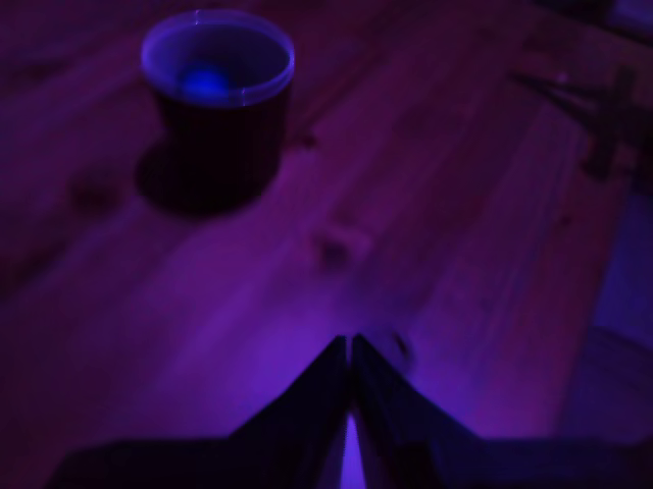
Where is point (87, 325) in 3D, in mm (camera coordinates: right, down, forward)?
(-124, 40, 238)

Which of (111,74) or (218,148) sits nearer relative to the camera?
(218,148)

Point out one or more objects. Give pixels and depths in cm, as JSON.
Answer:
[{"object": "blue-topped capsule", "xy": [205, 80], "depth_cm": 28.6}, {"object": "table", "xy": [459, 256], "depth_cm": 29.4}]

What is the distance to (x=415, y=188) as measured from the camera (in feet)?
1.063

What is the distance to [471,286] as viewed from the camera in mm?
281

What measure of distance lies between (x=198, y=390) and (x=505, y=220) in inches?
8.81

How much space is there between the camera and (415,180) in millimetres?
329

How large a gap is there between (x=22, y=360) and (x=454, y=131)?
12.65 inches

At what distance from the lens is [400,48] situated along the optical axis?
1.410ft

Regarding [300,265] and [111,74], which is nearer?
[300,265]

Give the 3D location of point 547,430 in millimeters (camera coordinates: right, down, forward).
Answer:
(110, 92, 234)

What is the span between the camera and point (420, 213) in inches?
12.27

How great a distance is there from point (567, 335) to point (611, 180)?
0.504 feet

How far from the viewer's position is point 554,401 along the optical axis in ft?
0.798

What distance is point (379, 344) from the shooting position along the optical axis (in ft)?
0.823

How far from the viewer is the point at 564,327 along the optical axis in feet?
0.889

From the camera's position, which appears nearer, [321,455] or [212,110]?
[321,455]

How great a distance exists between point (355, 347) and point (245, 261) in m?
0.165
